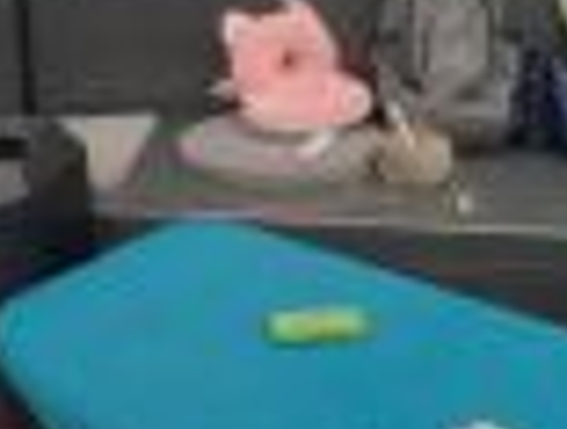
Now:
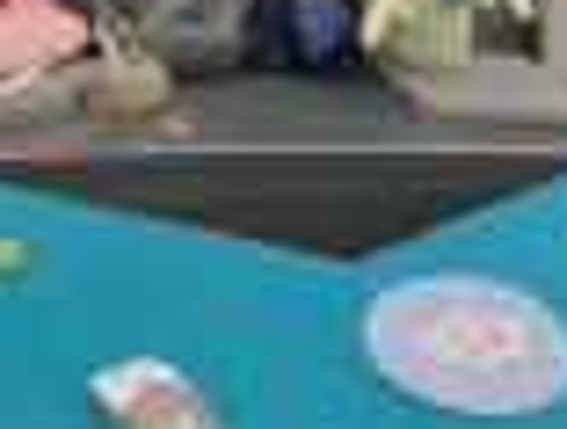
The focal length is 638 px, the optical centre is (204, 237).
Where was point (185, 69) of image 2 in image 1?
[461, 143]
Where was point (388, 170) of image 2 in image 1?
out of view
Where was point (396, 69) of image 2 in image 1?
out of view
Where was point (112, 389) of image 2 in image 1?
out of view
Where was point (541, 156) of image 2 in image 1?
out of view
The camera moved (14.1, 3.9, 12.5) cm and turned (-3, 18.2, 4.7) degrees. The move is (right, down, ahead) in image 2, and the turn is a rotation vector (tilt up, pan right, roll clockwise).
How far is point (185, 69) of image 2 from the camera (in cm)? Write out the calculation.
In image 1: (461, 143)
Lens distortion: too large to triangulate
Depth by eye ≈ 126.2 cm
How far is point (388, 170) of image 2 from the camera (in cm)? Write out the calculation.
In image 1: out of view, so can't triangulate
Depth by eye ≈ 97.5 cm
